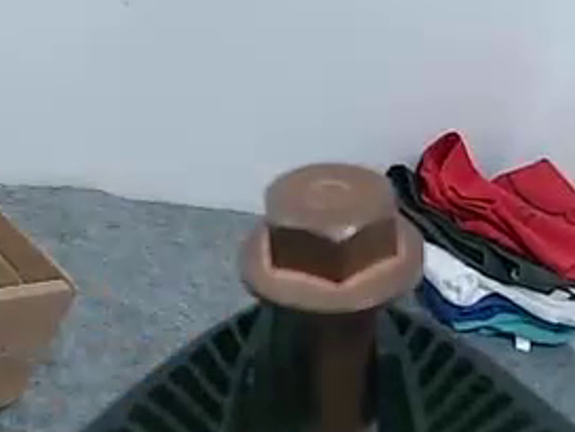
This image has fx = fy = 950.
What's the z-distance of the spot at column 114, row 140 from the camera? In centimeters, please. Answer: 62.6 cm
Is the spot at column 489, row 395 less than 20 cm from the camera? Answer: yep
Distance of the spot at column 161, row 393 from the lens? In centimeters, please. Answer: 11.0 cm
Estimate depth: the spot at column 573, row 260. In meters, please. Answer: 0.746 m
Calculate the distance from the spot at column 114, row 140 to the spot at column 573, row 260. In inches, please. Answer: 14.6 in
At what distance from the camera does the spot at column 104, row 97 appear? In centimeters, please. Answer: 60.4 cm
